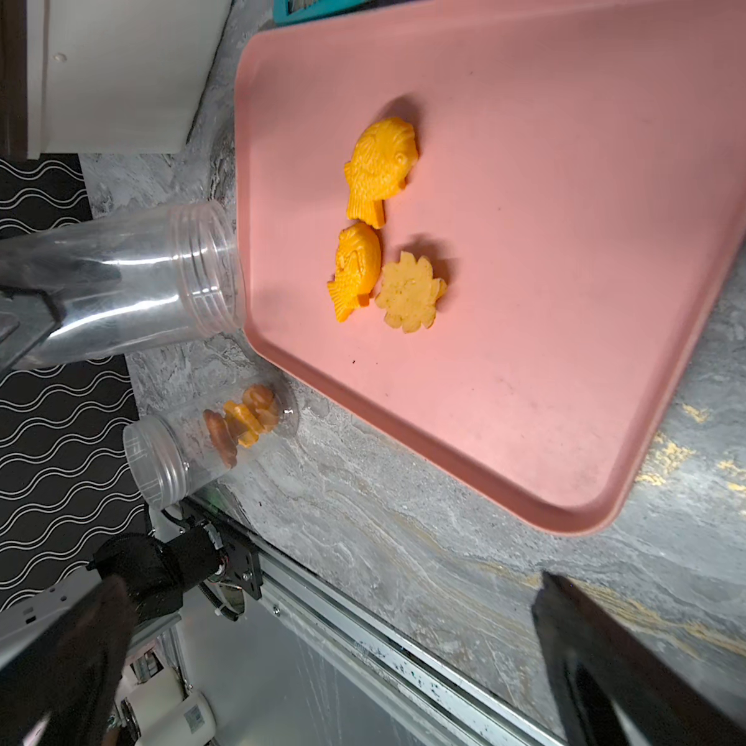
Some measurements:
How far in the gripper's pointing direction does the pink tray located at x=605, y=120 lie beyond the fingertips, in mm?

127

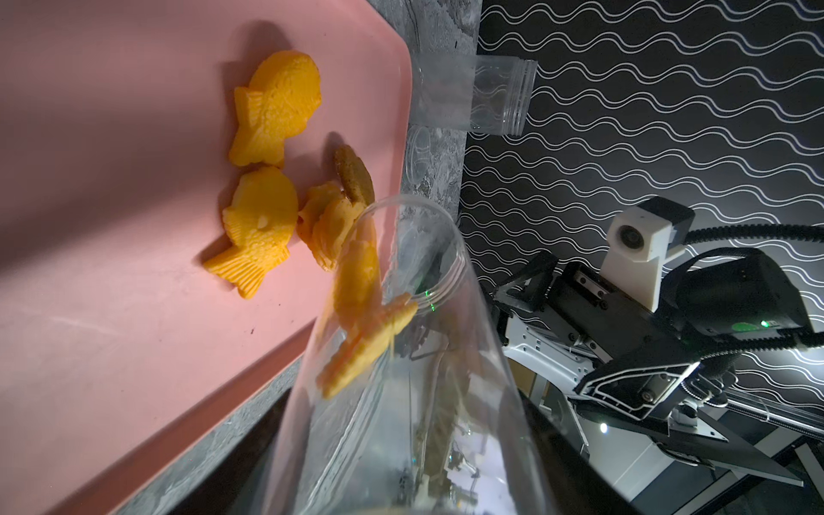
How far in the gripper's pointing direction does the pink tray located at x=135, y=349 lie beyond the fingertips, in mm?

21

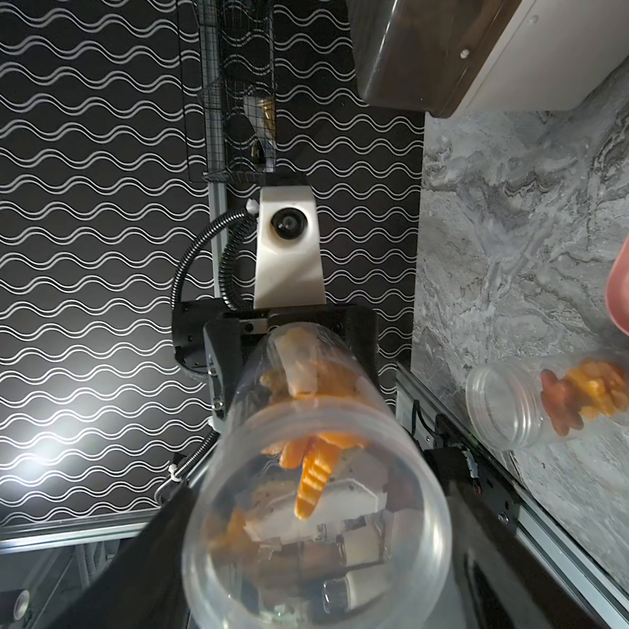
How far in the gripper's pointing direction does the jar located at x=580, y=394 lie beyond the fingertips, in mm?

157

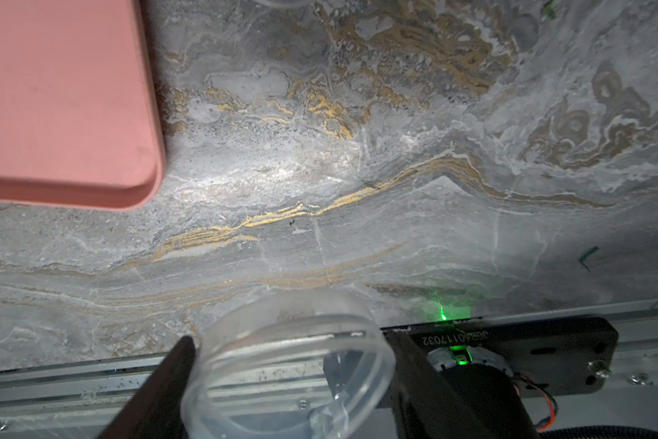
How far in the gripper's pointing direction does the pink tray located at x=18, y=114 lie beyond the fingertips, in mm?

99

